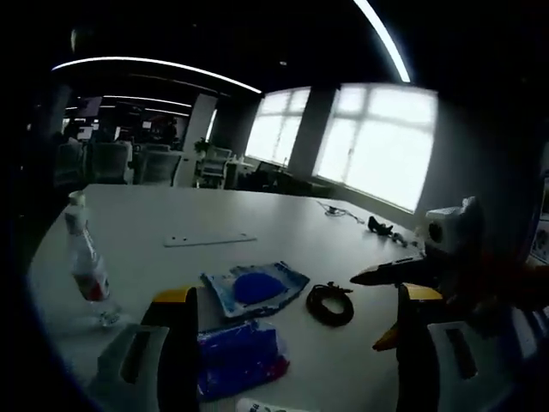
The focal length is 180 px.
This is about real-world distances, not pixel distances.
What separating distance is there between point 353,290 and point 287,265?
0.189 metres

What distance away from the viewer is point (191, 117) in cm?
439.2

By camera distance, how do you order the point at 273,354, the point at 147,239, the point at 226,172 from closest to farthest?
the point at 273,354
the point at 147,239
the point at 226,172

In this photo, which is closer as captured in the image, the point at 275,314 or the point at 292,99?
the point at 275,314

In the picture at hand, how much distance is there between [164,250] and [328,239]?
61.2cm

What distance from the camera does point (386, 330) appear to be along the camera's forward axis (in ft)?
0.958

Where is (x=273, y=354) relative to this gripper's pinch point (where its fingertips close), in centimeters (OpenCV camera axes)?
(-2.4, 14.6, 7.0)

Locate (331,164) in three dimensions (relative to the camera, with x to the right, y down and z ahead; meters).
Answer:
(0.618, -0.751, 2.774)

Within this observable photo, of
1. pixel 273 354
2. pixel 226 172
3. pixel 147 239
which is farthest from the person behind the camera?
pixel 226 172

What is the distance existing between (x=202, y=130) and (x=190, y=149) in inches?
27.49

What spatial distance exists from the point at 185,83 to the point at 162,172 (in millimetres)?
4138

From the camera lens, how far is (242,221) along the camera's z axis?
2.231 ft

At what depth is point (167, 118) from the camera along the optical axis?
13.711 ft

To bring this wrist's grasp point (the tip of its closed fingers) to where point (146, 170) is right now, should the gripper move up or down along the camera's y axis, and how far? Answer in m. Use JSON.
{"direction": "up", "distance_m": 0.407}

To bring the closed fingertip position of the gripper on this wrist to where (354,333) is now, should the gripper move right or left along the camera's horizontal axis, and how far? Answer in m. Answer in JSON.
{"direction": "right", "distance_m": 0.123}

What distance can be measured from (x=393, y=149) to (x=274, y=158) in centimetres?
241.8

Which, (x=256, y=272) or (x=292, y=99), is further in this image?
(x=292, y=99)

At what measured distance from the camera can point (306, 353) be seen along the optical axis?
0.734 ft

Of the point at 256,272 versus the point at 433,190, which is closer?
the point at 256,272

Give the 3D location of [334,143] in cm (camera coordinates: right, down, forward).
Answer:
(68.3, -109.3, 273.1)

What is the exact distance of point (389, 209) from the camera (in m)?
2.116

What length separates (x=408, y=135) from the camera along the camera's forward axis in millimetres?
1904

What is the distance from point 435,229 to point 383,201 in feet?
7.424

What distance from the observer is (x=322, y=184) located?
2848 mm

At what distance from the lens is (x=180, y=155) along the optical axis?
137.5 centimetres

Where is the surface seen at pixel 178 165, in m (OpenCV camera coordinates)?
(-1.068, -0.437, 1.427)

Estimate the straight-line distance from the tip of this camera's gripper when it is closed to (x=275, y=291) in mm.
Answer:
247
